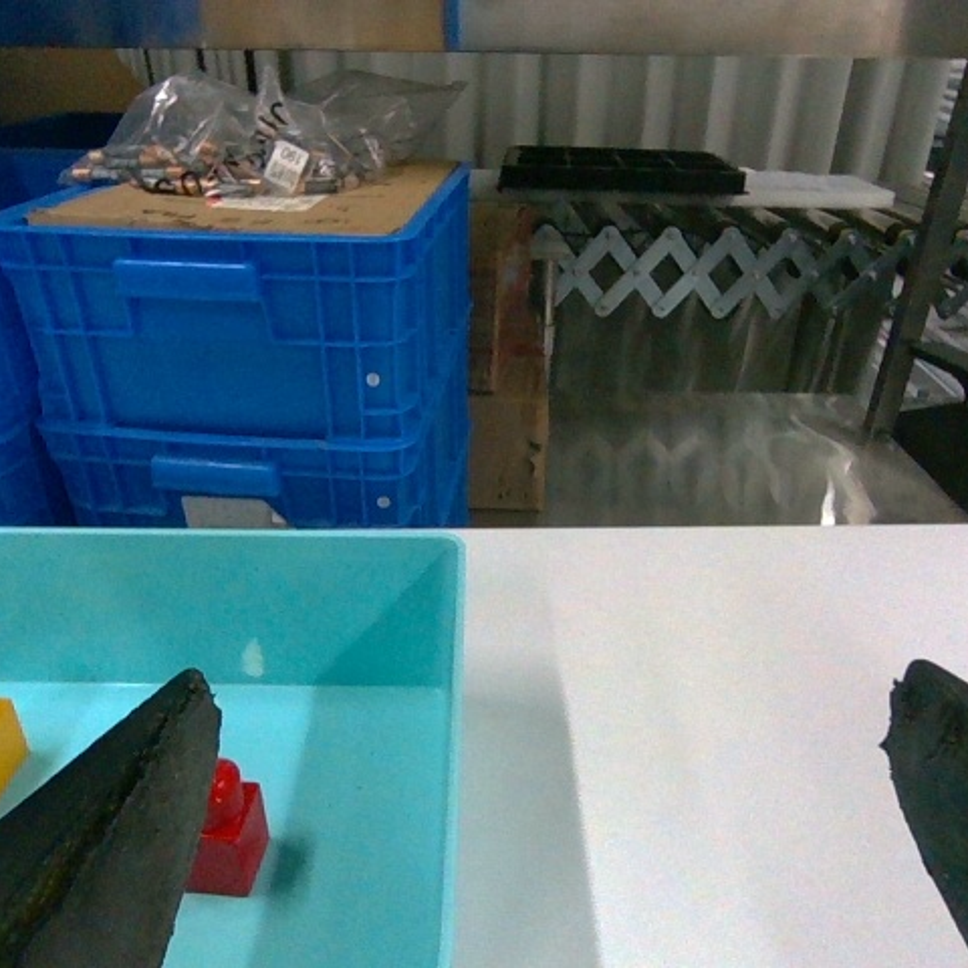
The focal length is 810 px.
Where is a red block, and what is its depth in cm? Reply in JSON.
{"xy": [234, 835], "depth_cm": 32.8}
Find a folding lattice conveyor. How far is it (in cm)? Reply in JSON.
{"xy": [729, 265], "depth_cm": 149.5}
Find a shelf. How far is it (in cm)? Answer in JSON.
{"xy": [934, 243], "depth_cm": 121.2}
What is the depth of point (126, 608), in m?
0.433
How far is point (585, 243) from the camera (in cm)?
146.1
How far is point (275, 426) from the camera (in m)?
0.641
